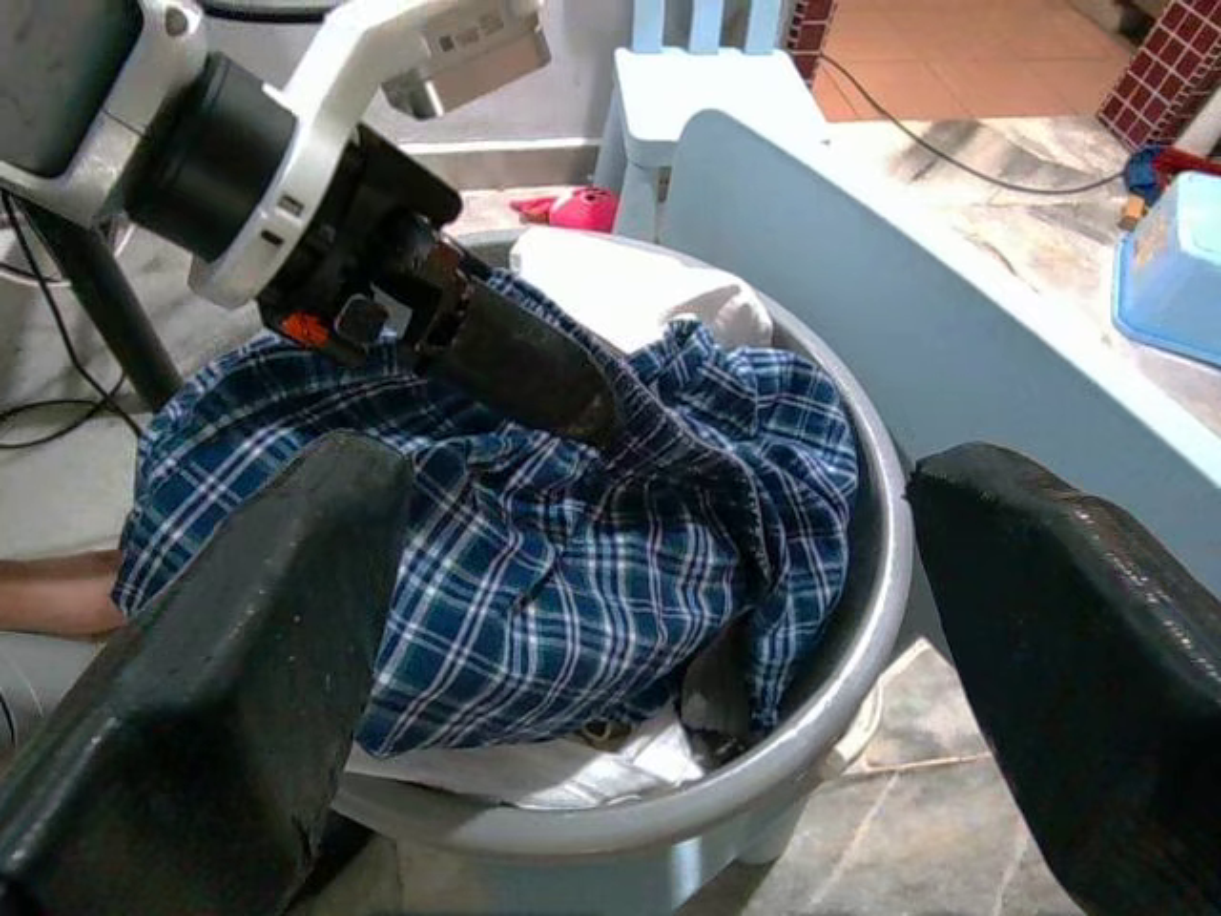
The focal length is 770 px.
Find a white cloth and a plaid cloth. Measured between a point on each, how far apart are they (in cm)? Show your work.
White cloth: pixel (624, 291), depth: about 37.2 cm
Plaid cloth: pixel (569, 571), depth: about 28.5 cm
Difference across the image: about 12.4 cm
Depth difference = 37.2 - 28.5 = 8.7 cm
Straight-line distance = sqrt(difference across the image^2 + depth difference^2) = sqrt(12.4^2 + 8.7^2) = 15.1 cm
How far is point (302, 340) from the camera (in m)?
0.22
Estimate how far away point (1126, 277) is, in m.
1.17
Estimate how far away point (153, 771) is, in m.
0.06
